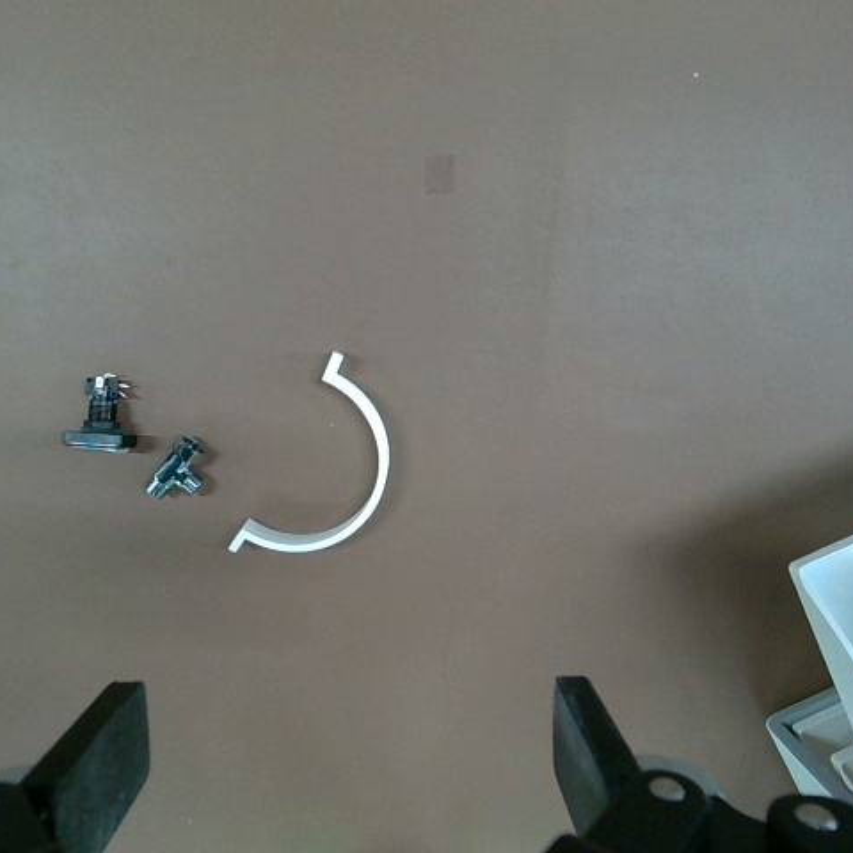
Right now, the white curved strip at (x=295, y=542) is 443 millimeters from the gripper tips.
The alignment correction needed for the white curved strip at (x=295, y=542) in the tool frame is 79 millimeters to the left and 70 millimeters down.
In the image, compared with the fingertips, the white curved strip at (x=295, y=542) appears higher.
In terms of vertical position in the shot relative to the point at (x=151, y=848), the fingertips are further up.
